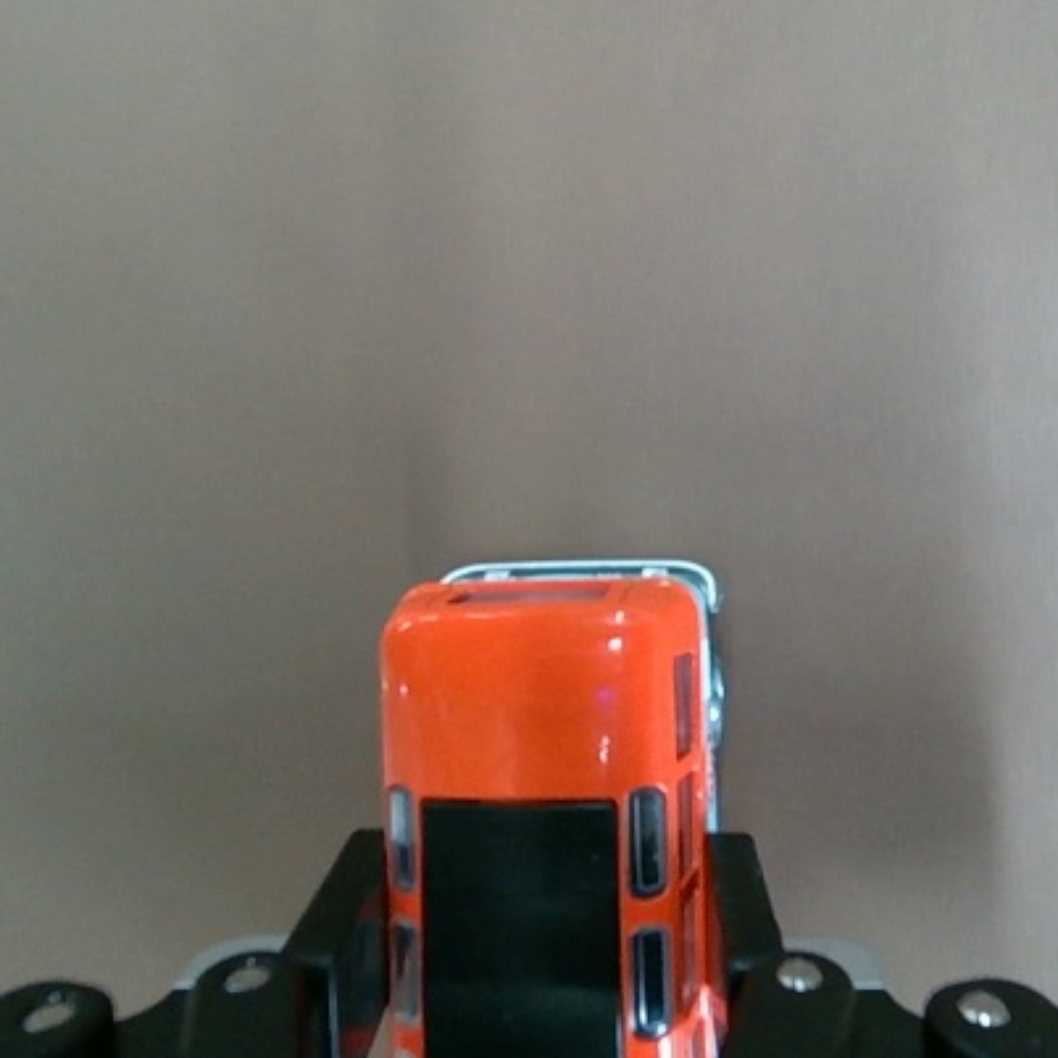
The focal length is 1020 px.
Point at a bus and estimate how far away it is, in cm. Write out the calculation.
Pixel: (548, 685)
Edges: (389, 841), (702, 839)
Apparent span = √((702 − 389)² + (841 − 839)²) = 313 px
Real span ≈ 4.2 cm
Depth = focal length × real span ÷ apparent span = 1020 × 4.2 ÷ 313 = 13.7 cm
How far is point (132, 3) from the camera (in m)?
0.220
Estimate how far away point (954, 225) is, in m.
0.175
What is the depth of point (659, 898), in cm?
13.0
